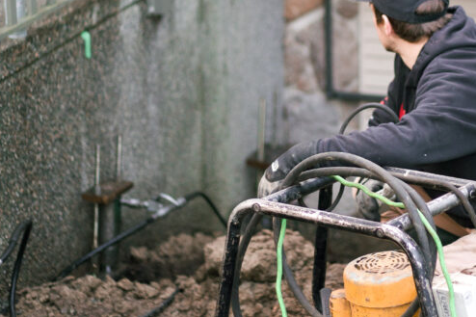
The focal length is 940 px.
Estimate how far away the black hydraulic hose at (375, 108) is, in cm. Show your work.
Edges: (338, 132), (399, 117)
True span ≈ 21.4 cm
Apparent span = sqrt((399 - 338)^2 + (132 - 117)^2) = 63 px
Depth = focal length * true span / apparent span = 940 * 21.4 / 63 = 319.3 cm
